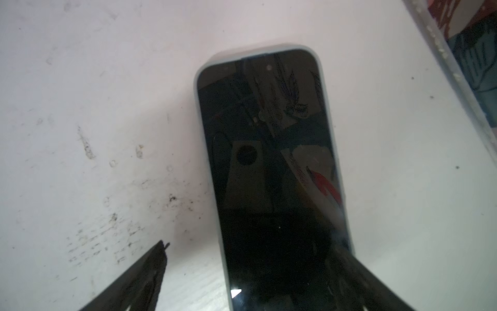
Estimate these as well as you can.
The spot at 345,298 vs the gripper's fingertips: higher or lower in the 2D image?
lower
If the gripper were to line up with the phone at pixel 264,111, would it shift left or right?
right
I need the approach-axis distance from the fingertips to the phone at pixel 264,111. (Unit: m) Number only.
0.039
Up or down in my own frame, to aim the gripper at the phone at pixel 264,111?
up
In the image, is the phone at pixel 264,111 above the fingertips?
yes
